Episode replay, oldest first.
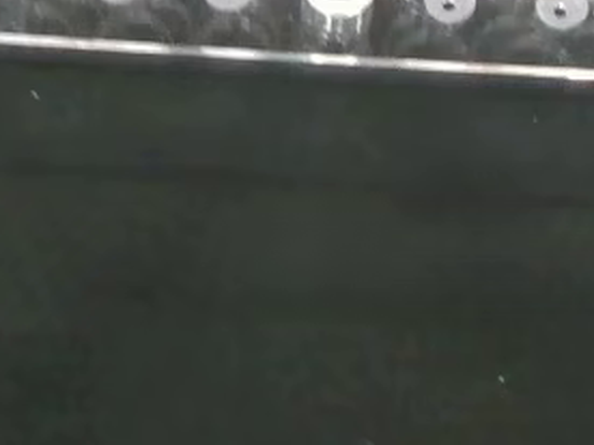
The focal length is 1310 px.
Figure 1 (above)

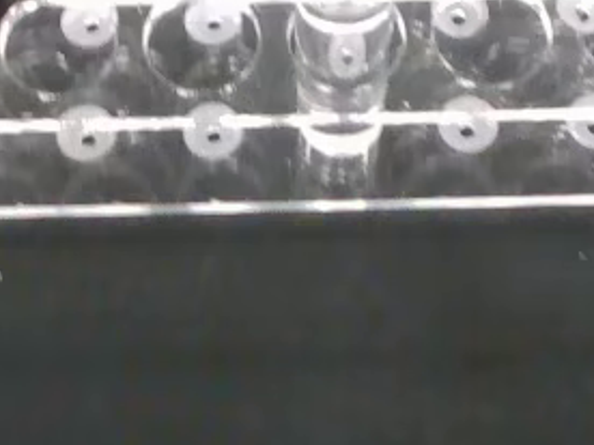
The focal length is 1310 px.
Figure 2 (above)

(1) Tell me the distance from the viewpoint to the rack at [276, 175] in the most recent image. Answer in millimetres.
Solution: 251 millimeters
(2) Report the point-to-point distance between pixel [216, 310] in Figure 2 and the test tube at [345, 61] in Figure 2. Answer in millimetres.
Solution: 52 millimeters
